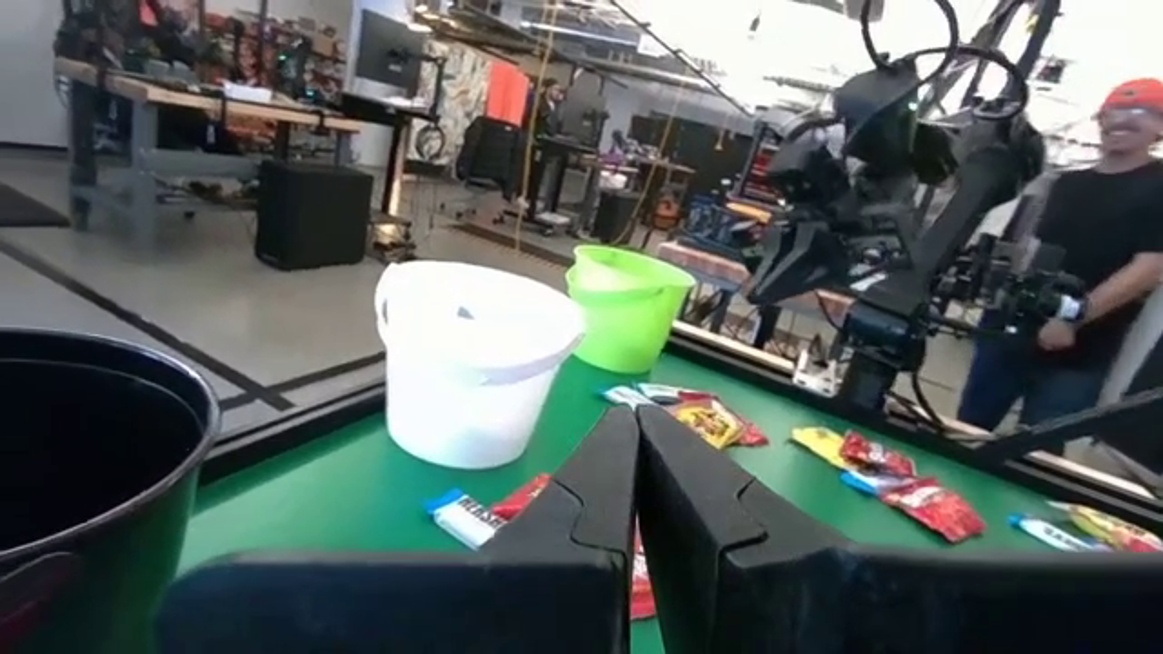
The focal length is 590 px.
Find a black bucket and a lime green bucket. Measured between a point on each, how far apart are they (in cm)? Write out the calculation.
Black bucket: at (106, 407), depth ≈ 24.4 cm
Lime green bucket: at (627, 287), depth ≈ 64.0 cm
Offset across the image ≈ 25.9 cm
Depth offset = 64.0 - 24.4 = 39.6 cm
Distance = √(offset across the image² + depth offset²) = √(25.9² + 39.6²) = 47.3 cm
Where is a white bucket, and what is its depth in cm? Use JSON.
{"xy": [466, 300], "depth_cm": 50.2}
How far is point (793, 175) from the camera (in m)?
0.50
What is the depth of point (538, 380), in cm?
41.2
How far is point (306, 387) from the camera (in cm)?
221.7
